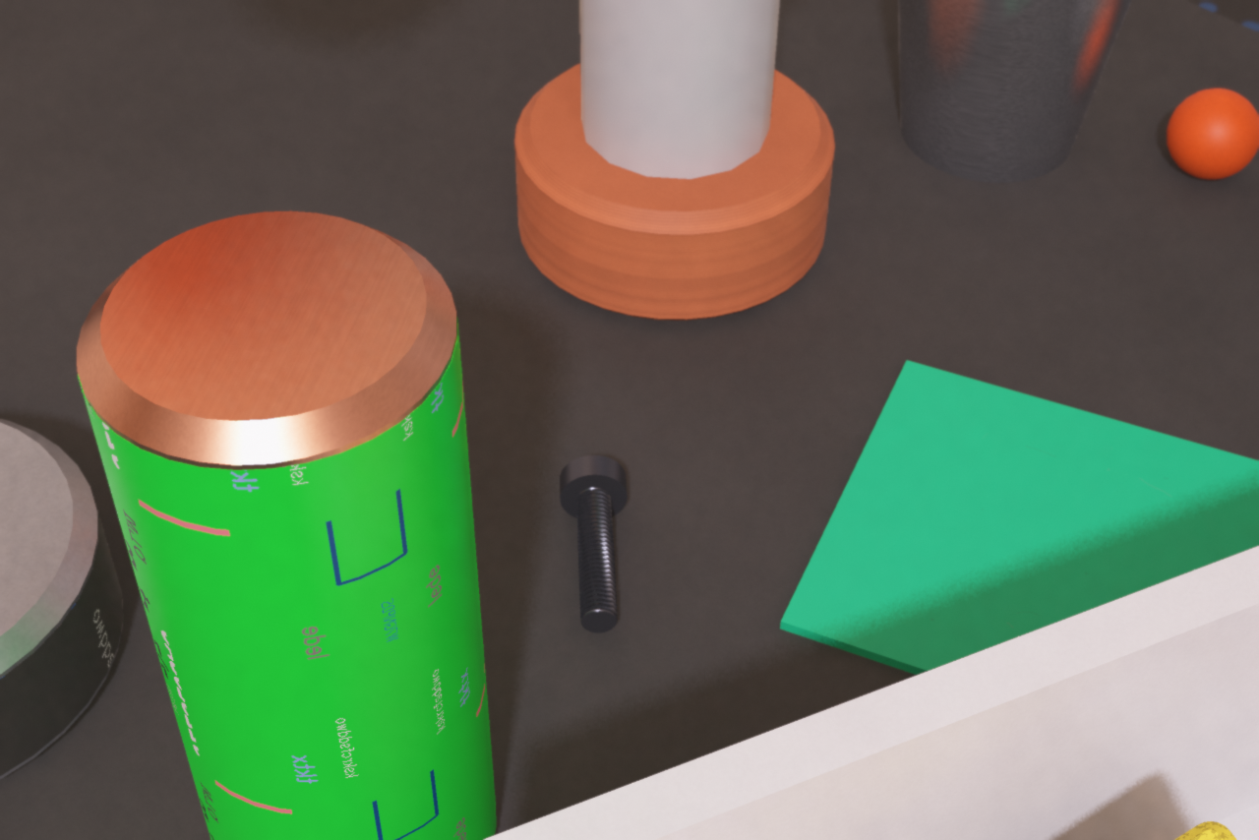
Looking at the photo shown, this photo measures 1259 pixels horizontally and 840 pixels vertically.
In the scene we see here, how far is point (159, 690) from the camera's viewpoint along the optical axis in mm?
360

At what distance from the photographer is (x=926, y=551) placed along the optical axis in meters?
0.387

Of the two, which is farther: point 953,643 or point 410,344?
point 953,643

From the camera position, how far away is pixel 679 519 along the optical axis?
0.396m

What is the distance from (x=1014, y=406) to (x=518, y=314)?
0.127m

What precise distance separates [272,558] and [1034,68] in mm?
291

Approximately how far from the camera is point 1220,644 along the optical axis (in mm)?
285

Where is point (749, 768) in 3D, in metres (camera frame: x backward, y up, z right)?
(-0.258, -0.052, 0.018)

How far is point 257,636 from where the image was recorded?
0.251 metres

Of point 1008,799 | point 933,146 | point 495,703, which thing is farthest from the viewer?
point 933,146

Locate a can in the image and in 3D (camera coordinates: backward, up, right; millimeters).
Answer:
(301,524), at (-235, -14, -44)

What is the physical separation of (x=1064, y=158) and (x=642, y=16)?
15.5 centimetres

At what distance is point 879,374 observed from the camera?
432mm

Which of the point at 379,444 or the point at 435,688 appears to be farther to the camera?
the point at 435,688

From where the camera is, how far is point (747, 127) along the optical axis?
430mm

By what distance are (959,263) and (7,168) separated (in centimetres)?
26.7

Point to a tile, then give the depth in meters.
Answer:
[1007, 521], 0.393 meters

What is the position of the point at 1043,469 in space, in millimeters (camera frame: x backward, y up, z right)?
(-405, -12, 97)

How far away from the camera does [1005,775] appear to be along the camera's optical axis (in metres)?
0.283
